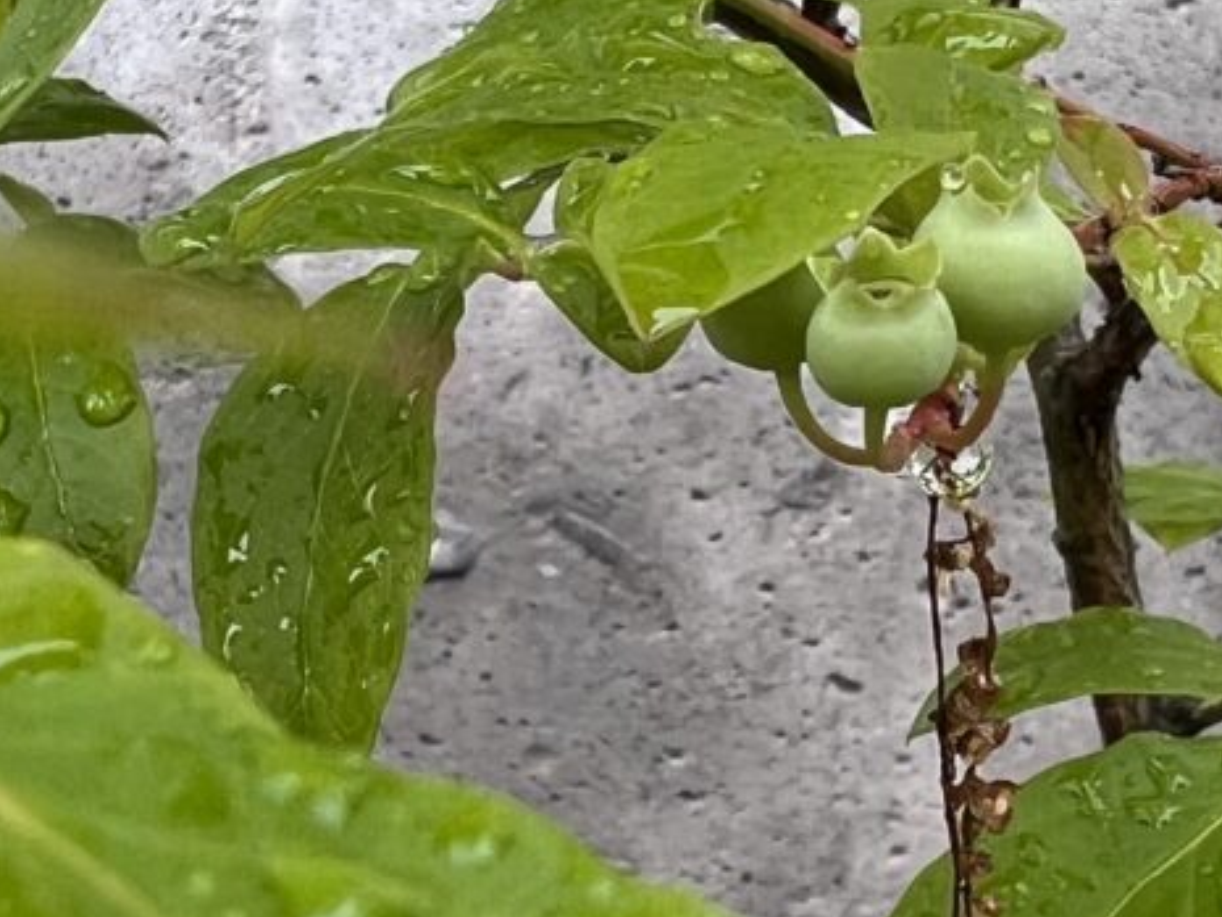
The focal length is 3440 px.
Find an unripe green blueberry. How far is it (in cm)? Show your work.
Location: (1005, 261)
Edges: (960, 169), (1041, 340)
Apparent size = sqrt((1041 - 960)^2 + (340 - 169)^2) = 189 px
Real size: about 1.2 cm
Depth = focal length * real size / apparent size = 3440 * 1.2 / 189 = 21.8 cm
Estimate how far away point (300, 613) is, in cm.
25.2
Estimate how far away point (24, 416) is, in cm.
25.9
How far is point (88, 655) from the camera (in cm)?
14.8
